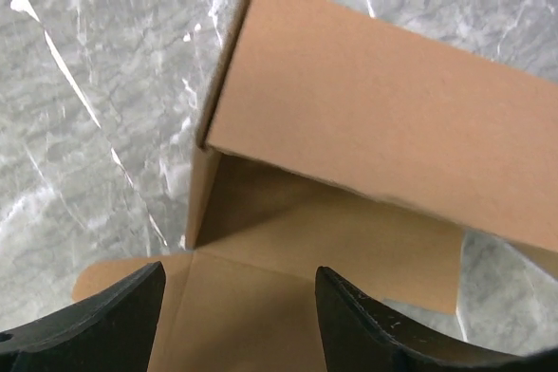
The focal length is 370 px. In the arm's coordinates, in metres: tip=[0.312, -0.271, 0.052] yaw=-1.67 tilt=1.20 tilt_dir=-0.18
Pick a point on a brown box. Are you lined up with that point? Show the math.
Brown box: at (359, 139)
Spot straight below the gripper: (227, 287)
Error right in the image ≈ 0.022 m
Error up in the image ≈ 0.024 m
Image right, in the arm's axes = (cos(yaw), sin(yaw)) = (cos(-1.67), sin(-1.67)) = (-0.099, -0.995)
Image up, in the arm's axes = (-sin(yaw), cos(yaw)) = (0.995, -0.099)
Move = error right × image right + error up × image up = 0.022 × (-0.099, -0.995) + 0.024 × (0.995, -0.099) = (0.022, -0.024) m
Goal = tip + move = (0.312, -0.271) + (0.022, -0.024) = (0.334, -0.295) m
Distance to move = √(0.022² + (-0.024)²) = 0.033 m
Lined up (within 0.02 m)? 0.033 ≥ 0.02, so no
